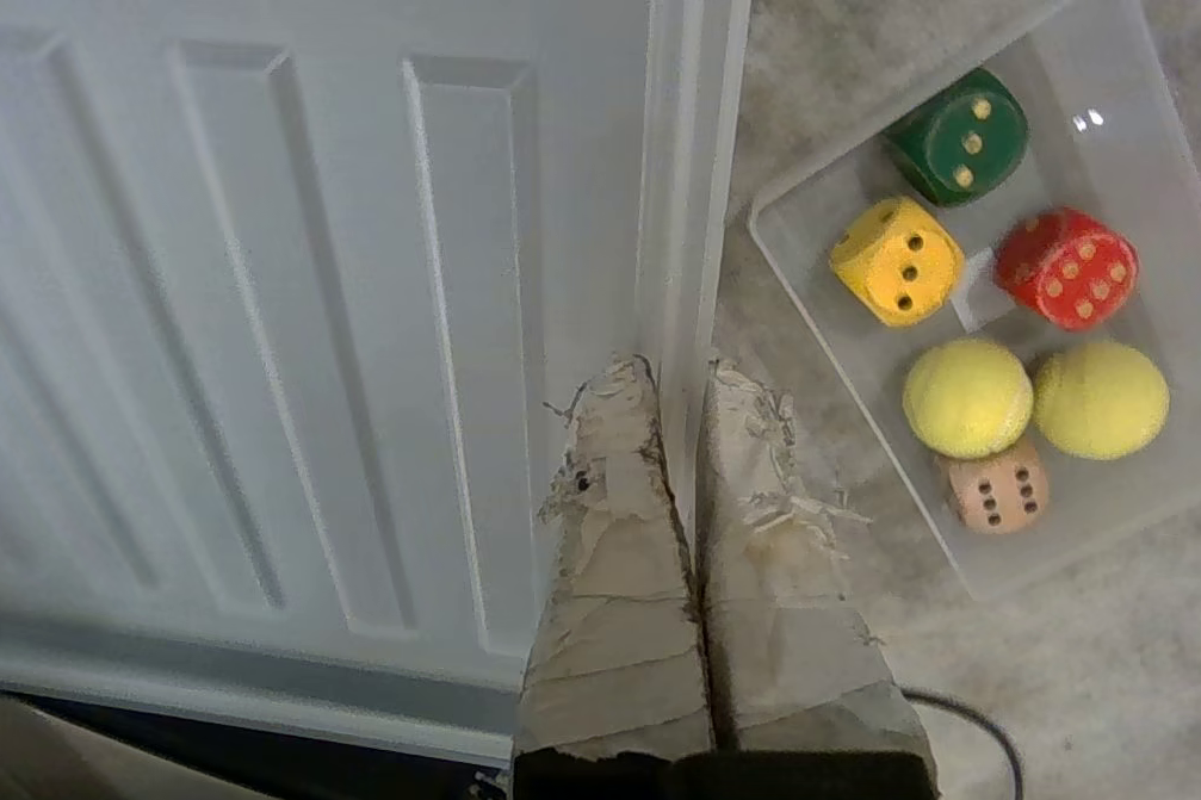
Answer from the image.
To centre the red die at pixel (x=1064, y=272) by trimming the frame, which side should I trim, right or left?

left

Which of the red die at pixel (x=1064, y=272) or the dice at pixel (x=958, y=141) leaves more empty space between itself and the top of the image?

the red die

